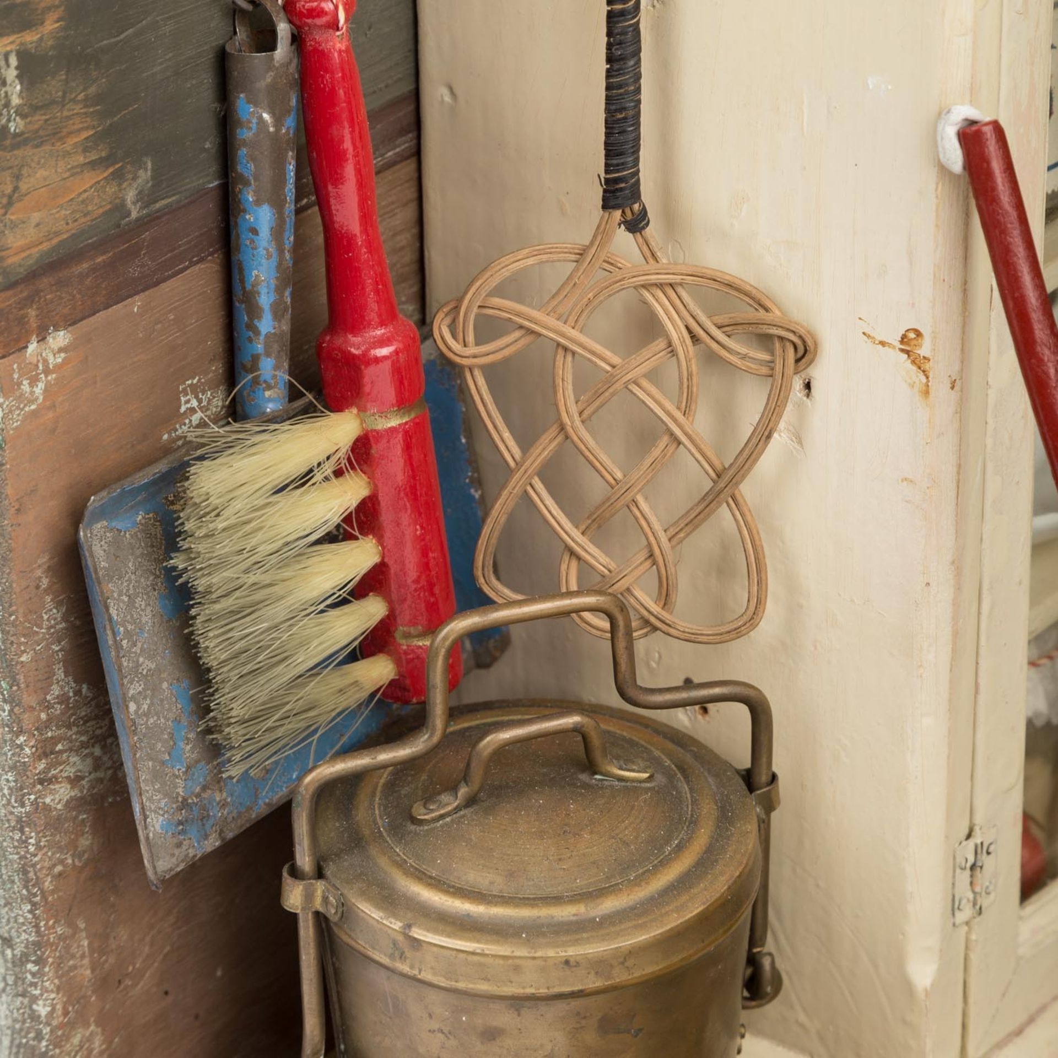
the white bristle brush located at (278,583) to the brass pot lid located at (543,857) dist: 6 centimeters
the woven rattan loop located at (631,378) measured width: 7 centimeters
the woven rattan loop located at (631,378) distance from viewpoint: 34 centimeters
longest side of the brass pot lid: 7 centimeters
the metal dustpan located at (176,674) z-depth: 33 centimeters
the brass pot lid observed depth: 32 centimeters
